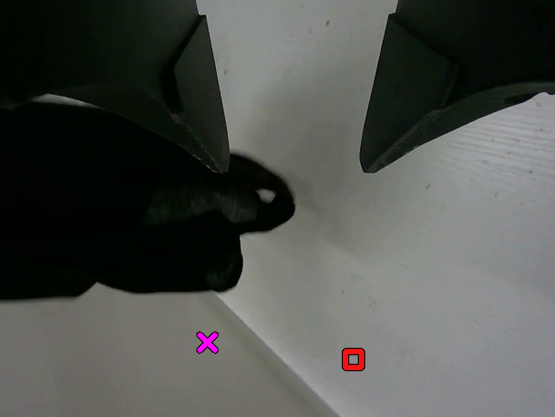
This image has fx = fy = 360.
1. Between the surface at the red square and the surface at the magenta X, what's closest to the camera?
surface at the red square
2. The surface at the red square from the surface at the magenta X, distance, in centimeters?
29.9
